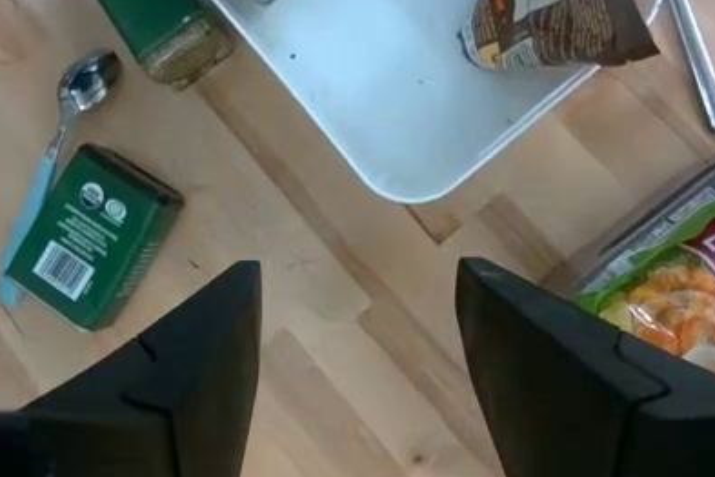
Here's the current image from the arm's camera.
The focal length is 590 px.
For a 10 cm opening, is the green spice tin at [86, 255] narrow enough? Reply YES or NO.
YES
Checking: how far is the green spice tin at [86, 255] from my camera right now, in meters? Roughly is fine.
About 0.30 m
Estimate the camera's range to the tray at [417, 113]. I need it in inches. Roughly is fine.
About 12 in
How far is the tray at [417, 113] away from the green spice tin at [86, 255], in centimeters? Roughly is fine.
About 18 cm
